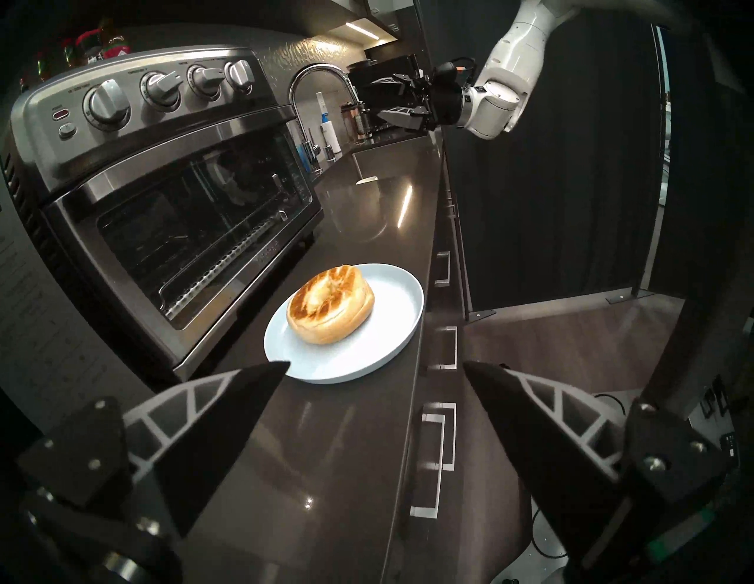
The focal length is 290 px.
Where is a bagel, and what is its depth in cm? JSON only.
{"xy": [333, 303], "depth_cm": 29.5}
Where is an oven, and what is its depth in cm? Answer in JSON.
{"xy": [168, 207], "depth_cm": 26.6}
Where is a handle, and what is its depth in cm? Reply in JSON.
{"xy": [454, 329], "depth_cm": 61.9}
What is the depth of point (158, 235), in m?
0.26
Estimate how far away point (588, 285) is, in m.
1.23
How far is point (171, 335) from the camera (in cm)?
25.9
